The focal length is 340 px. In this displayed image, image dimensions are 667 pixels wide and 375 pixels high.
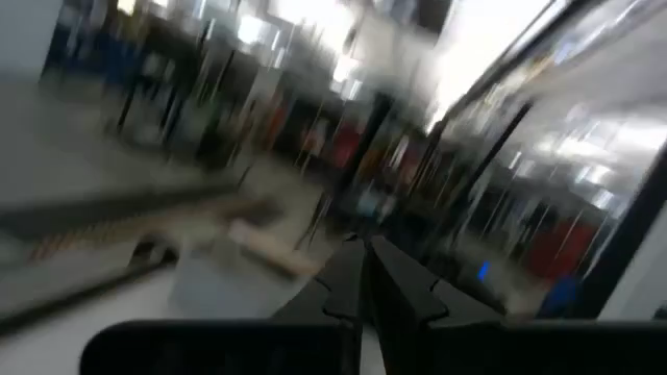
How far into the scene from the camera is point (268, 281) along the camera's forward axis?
2.063 ft

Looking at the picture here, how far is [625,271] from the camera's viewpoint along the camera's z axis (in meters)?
0.56

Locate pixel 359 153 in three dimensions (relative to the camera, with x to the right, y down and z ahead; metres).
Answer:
(0.082, -0.134, 1.226)

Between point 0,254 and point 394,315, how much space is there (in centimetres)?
219.8

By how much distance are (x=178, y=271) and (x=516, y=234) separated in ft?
10.13

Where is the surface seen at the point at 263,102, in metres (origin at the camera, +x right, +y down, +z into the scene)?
(-0.884, -1.061, 4.064)

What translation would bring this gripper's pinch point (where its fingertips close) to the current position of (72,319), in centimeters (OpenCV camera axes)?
(-32.4, 13.4, 28.7)

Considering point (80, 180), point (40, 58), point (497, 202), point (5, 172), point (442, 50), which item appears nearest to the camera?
point (5, 172)

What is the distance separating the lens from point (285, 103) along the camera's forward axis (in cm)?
403.1

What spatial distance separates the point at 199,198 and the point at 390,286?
3.40m

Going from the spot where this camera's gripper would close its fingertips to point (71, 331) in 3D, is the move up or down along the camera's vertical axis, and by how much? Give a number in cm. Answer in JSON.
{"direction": "down", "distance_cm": 14.2}

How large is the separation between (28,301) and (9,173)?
2651 millimetres

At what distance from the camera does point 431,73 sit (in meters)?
3.55

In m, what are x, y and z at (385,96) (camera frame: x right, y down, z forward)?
(0.172, -0.333, 1.192)

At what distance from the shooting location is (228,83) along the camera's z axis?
4053 millimetres

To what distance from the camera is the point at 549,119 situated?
3027mm

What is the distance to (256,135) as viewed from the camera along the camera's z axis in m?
4.16

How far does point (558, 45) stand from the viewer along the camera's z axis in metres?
2.92

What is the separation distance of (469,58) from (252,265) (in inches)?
137.78

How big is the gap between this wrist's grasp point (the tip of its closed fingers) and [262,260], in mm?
558

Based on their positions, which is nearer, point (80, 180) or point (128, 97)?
point (80, 180)

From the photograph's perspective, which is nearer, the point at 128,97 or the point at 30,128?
the point at 30,128

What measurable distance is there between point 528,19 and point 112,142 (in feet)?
14.76

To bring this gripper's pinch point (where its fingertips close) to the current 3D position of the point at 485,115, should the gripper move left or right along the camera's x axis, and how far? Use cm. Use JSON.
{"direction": "right", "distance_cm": 139.6}

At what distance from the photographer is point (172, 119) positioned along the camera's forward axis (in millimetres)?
4141

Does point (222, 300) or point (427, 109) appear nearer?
point (222, 300)

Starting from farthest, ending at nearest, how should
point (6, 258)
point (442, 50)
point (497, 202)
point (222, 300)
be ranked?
point (442, 50) > point (497, 202) > point (6, 258) > point (222, 300)
